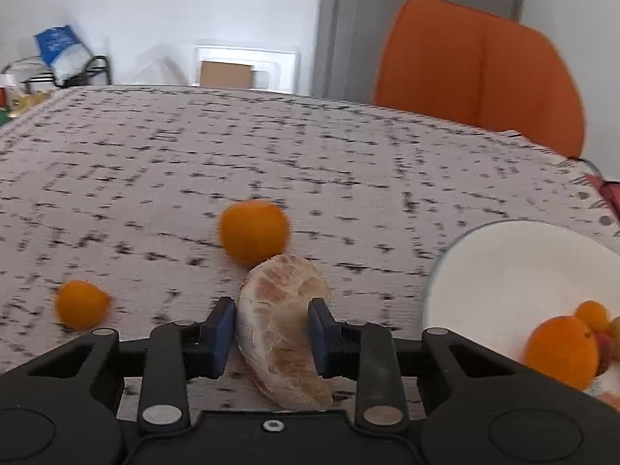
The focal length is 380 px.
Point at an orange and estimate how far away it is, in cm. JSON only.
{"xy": [253, 228], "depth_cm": 19.0}
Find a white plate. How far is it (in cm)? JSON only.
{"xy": [510, 276], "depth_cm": 17.5}
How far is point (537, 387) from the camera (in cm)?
5.5
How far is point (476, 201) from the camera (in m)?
0.269
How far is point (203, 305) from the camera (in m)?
0.180
